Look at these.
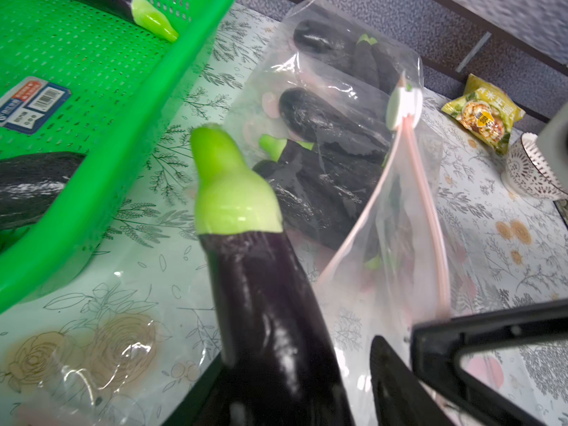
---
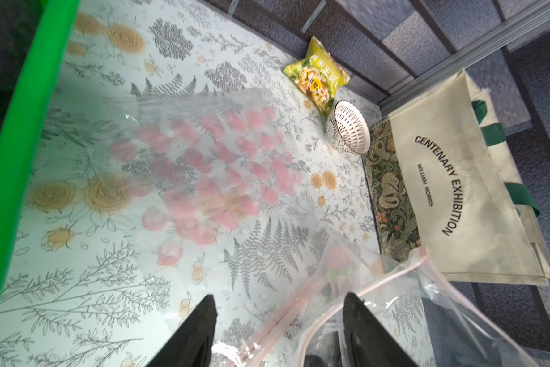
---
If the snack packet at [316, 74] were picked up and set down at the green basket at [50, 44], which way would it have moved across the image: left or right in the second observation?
Left
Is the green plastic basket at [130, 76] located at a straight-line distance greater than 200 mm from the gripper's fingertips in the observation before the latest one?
Yes
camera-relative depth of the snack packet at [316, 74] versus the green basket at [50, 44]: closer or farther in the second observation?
Farther
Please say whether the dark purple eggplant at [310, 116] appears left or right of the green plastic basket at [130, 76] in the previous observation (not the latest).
Right
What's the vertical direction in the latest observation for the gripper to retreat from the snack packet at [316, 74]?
Down
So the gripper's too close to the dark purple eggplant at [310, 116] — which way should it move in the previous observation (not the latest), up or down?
Down
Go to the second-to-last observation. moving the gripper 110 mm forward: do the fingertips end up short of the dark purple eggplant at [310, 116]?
Yes
